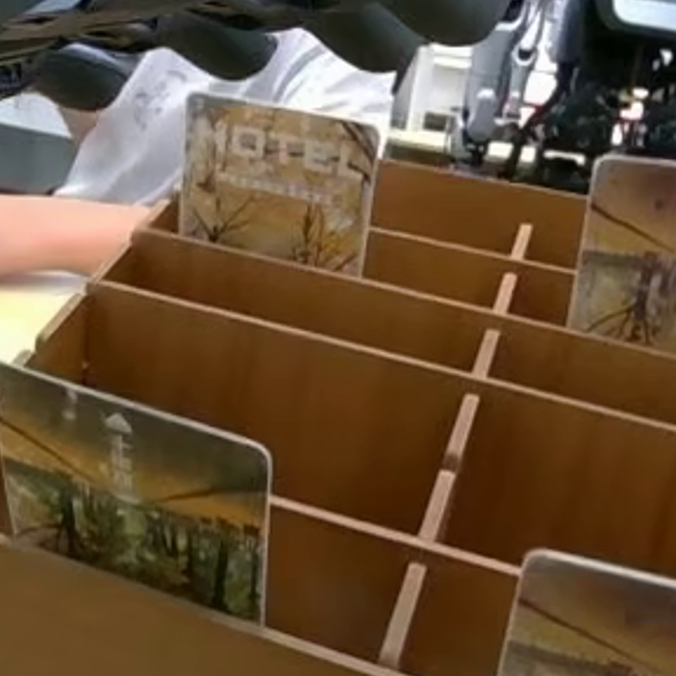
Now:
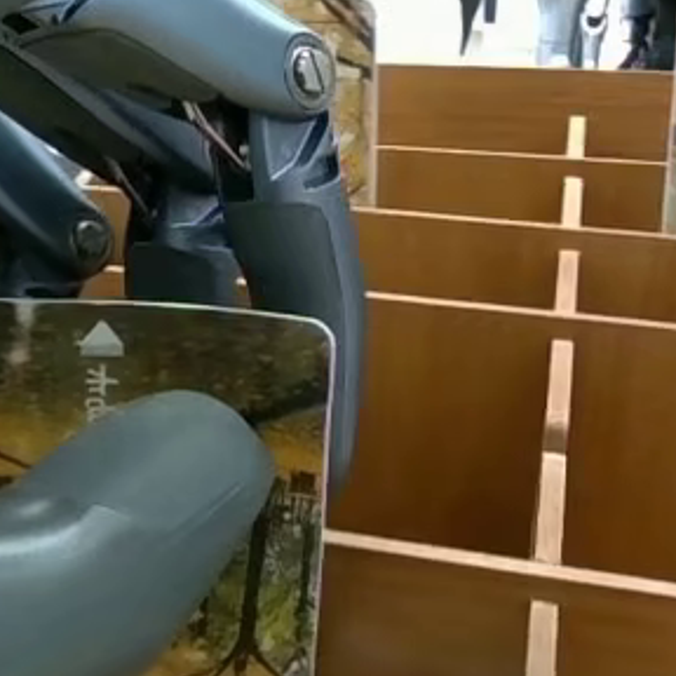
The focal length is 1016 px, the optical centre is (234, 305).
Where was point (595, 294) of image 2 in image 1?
[506, 363]
